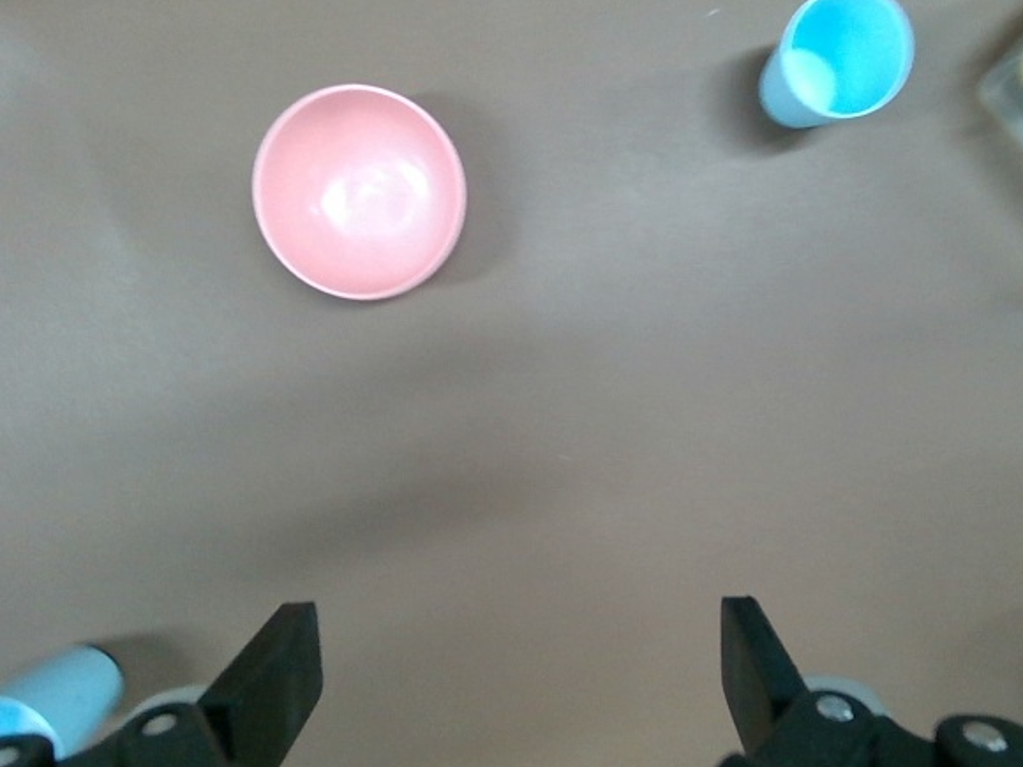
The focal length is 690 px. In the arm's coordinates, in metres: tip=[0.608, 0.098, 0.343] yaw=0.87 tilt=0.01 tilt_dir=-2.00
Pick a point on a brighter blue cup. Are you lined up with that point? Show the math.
Brighter blue cup: pixel (840, 64)
Spot straight below the gripper: (552, 384)
Offset right in the picture: about 0.203 m
Offset up in the picture: about 0.223 m
Picture right, in the arm's axes = (cos(yaw), sin(yaw)) = (cos(0.87), sin(0.87)) = (0.645, 0.764)
Picture up, in the arm's axes = (-sin(yaw), cos(yaw)) = (-0.764, 0.645)
Move = offset right * picture right + offset up * picture up = 0.203 * (0.645, 0.764) + 0.223 * (-0.764, 0.645) = (-0.039, 0.299) m
Goal = tip + move = (0.608, 0.098) + (-0.039, 0.299) = (0.569, 0.397) m
Length of the move = sqrt((-0.039)^2 + 0.299^2) = 0.302 m
Lined up (within 0.02 m)? 0.302 >= 0.02, so no
